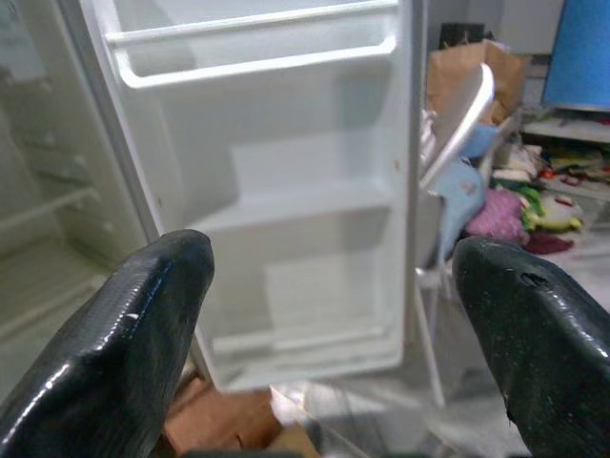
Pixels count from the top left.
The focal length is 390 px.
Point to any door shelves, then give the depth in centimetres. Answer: (258, 57), 46.6 cm
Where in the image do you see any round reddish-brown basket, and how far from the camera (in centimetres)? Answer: not in view
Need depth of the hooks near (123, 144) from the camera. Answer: hooks not visible
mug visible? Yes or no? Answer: no
